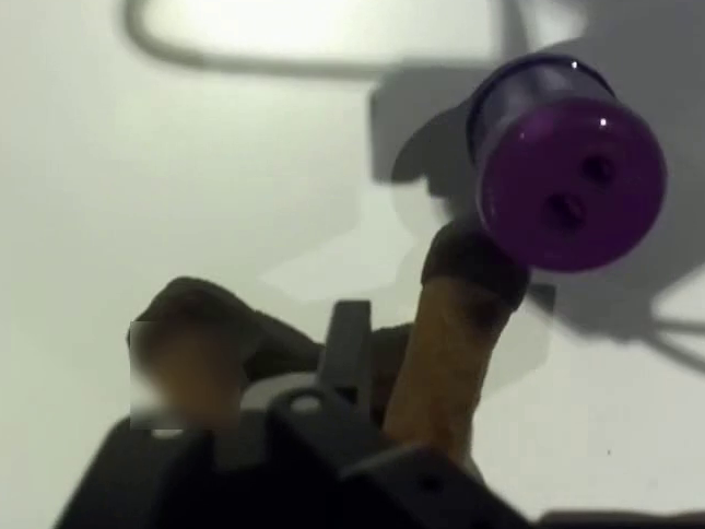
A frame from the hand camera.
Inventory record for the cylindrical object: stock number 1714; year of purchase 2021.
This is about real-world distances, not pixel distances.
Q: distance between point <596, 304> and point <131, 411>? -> 166 mm
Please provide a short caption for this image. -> Gripper beside a small cylindrical object
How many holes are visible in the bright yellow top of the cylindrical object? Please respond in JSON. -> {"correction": "The top of the cylindrical object is purple, not yellow.", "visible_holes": 2}
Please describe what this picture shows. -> A gripper with dark-tipped fingers is positioned beside a glossy cylindrical object on a pale surface marked by shadows.
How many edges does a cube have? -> 12 edges
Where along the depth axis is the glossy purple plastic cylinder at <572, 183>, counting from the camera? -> 179 mm
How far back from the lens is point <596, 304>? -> 259 mm
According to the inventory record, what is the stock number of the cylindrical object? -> 1714
